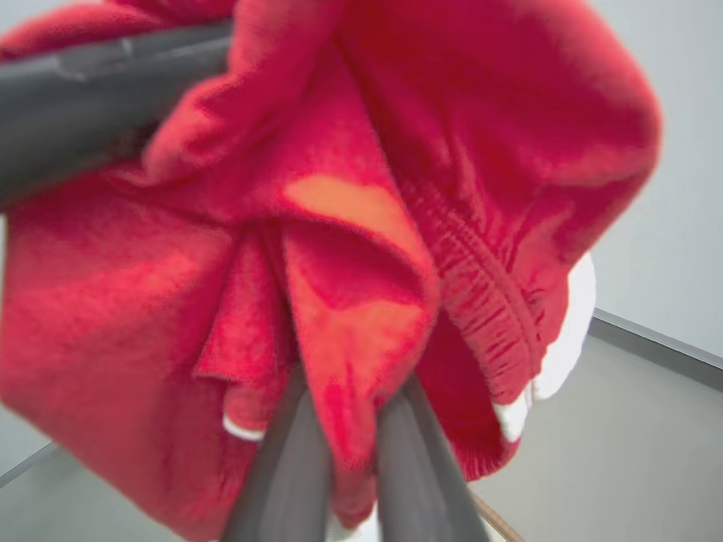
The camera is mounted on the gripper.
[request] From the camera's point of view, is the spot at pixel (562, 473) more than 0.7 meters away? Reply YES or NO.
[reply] NO
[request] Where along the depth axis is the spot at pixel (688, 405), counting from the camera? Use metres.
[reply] The depth of the spot at pixel (688, 405) is 0.578 meters.
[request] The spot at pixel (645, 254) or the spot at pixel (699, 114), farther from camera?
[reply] Measured from the camera, the farther of the spot at pixel (645, 254) and the spot at pixel (699, 114) is the spot at pixel (645, 254).
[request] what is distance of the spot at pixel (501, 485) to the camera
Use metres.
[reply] The camera's distance to the spot at pixel (501, 485) comes out to 0.497 meters.
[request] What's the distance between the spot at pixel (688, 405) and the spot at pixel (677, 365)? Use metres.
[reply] The direct distance between the spot at pixel (688, 405) and the spot at pixel (677, 365) works out to 0.072 meters.
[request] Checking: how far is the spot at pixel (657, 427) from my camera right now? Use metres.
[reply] From the look of it, the spot at pixel (657, 427) is 0.553 meters from the camera.
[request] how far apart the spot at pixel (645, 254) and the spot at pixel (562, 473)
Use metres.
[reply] The real-world distance between the spot at pixel (645, 254) and the spot at pixel (562, 473) is approximately 0.326 meters.
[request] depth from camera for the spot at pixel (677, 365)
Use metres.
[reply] Looking through the camera, the spot at pixel (677, 365) is about 0.626 meters away.
